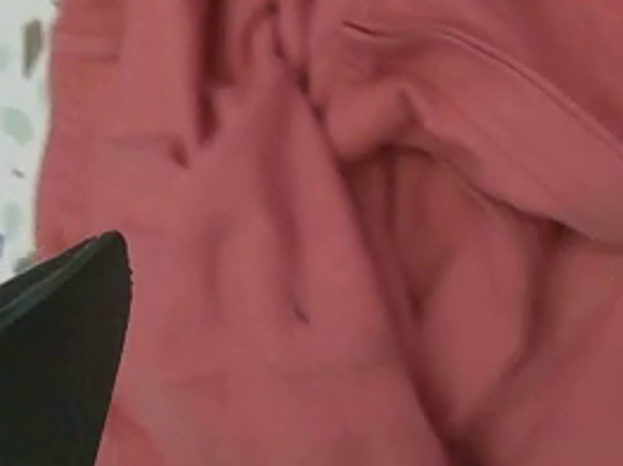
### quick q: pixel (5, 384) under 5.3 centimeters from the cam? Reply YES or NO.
NO

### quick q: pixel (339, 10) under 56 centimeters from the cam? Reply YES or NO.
YES

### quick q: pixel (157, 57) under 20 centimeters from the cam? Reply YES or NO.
NO

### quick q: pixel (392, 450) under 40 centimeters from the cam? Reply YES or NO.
YES

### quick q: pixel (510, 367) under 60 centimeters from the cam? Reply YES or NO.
YES

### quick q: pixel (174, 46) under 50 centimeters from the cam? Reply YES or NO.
YES

